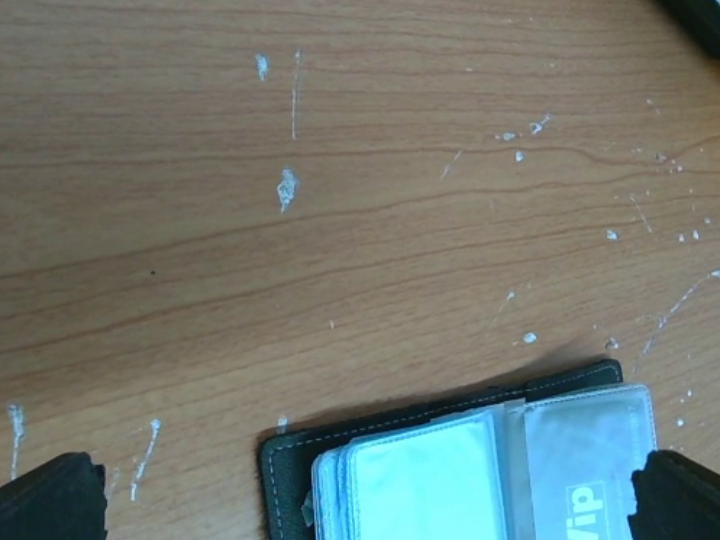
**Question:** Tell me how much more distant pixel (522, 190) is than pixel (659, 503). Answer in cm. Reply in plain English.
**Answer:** It's 13.8 cm deeper.

